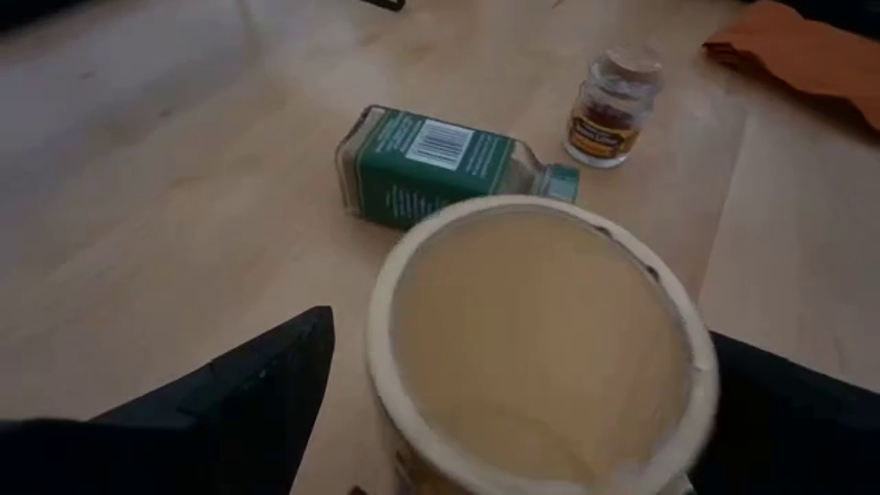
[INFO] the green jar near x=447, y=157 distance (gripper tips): 4.1 inches
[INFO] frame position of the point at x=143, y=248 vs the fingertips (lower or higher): higher
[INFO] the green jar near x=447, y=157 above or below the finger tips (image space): above
